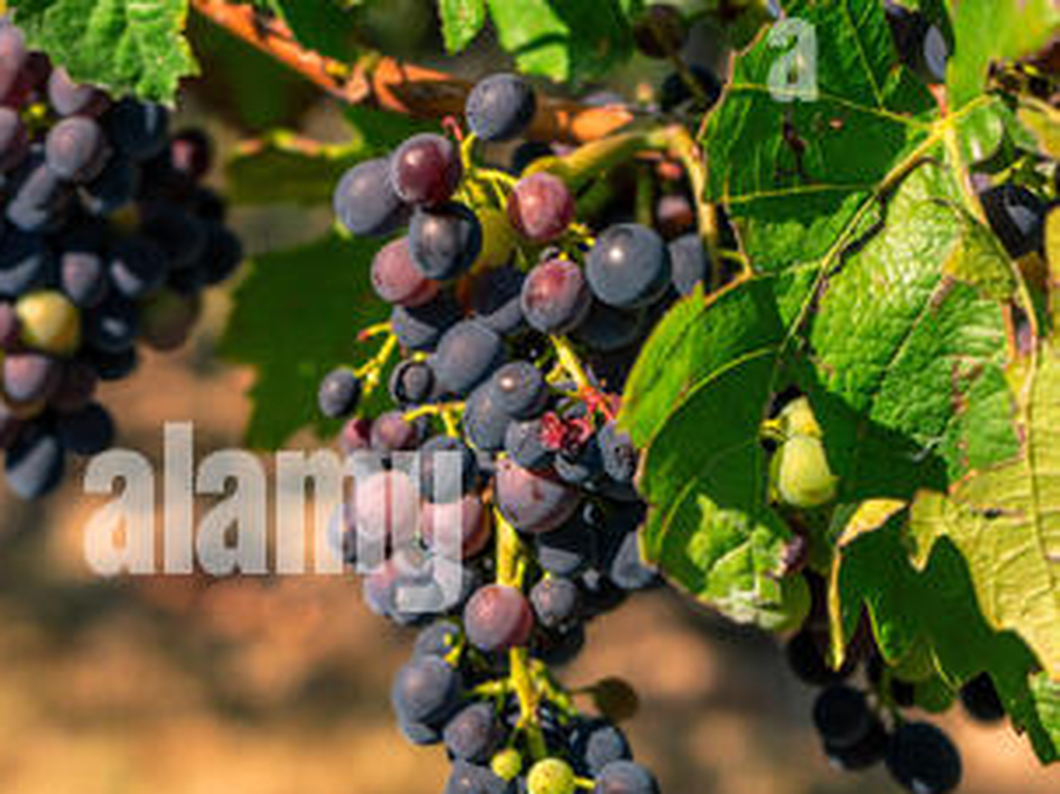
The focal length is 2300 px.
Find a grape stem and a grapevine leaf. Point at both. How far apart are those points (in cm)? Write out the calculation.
Grape stem: pixel (701, 197), depth ≈ 44.4 cm
Grapevine leaf: pixel (711, 445), depth ≈ 43.6 cm
Gap in the image plane ≈ 4.8 cm
Depth gap = 44.4 - 43.6 = 0.8 cm
Straight-line distance = sqrt(gap in the image plane^2 + depth gap^2) = sqrt(4.8^2 + 0.8^2) = 4.9 cm
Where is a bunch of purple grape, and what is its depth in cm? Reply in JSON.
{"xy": [509, 536], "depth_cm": 47.3}
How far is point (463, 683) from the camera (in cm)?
49.1
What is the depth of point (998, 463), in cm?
43.5
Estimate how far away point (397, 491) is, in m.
0.477
